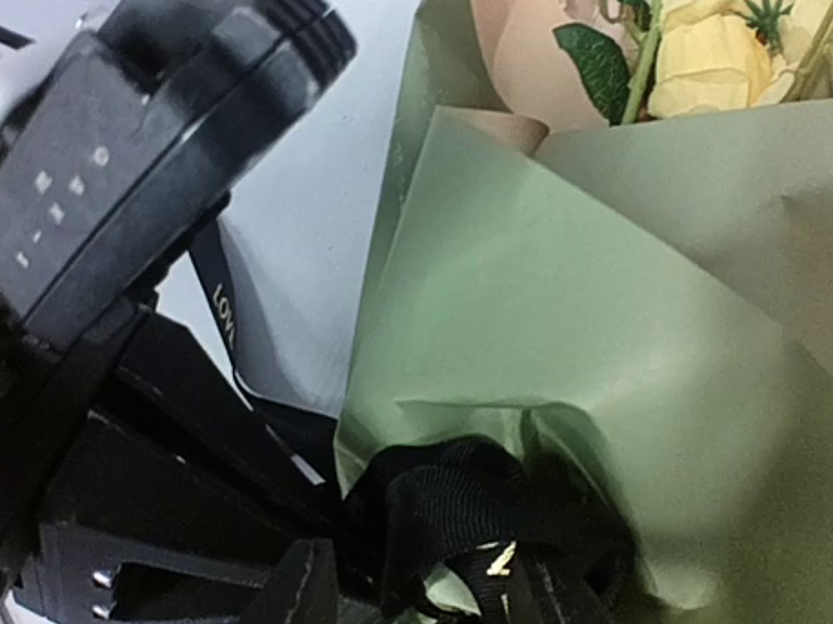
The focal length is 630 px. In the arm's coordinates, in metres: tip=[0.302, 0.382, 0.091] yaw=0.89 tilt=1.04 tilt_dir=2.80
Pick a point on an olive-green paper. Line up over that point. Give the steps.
Olive-green paper: pixel (568, 304)
Going straight down, the gripper lands at: (433, 563)
Error right in the picture: about 0.029 m
Error up in the picture: about 0.038 m
Picture right, in the arm's axes = (cos(yaw), sin(yaw)) = (cos(0.89), sin(0.89)) = (0.629, 0.777)
Picture up, in the arm's axes = (-sin(yaw), cos(yaw)) = (-0.777, 0.629)
Move = error right * picture right + error up * picture up = 0.029 * (0.629, 0.777) + 0.038 * (-0.777, 0.629) = (-0.011, 0.046) m
Target = tip + move = (0.302, 0.382) + (-0.011, 0.046) = (0.291, 0.428) m
Distance to move = sqrt((-0.011)^2 + 0.046^2) = 0.047 m
Lined up to begin with (within 0.02 m)? 0.047 >= 0.02, so no
